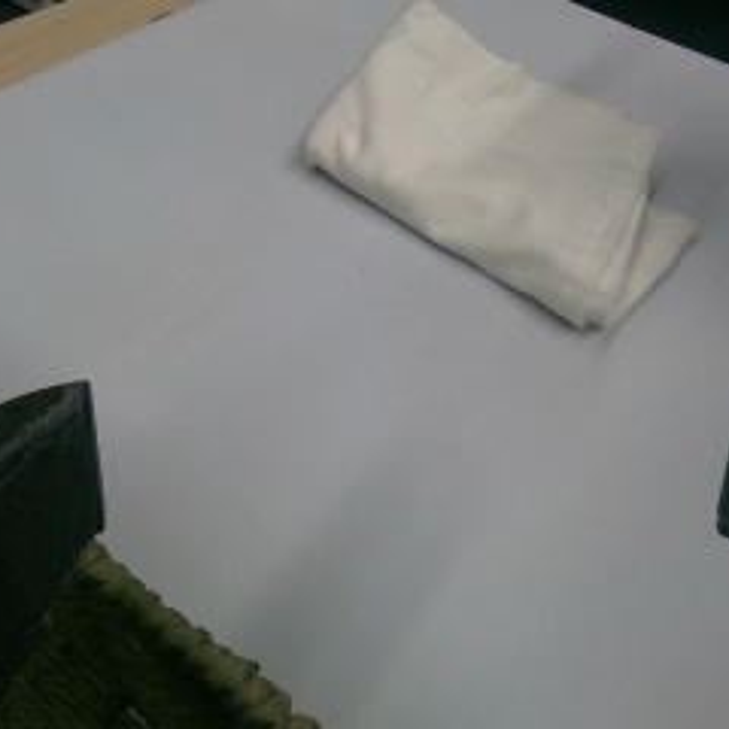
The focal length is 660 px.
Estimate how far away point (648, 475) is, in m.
0.273
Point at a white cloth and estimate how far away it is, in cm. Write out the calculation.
Location: (502, 162)
Opposite edges: (357, 76), (672, 259)
Size in the image = √((672 − 357)² + (259 − 76)²) = 364 px
Real size ≈ 19.9 cm
Distance = focal length × real size ÷ size in the image = 660 × 19.9 ÷ 364 = 36.1 cm
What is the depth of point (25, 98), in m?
0.380
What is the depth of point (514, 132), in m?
0.371
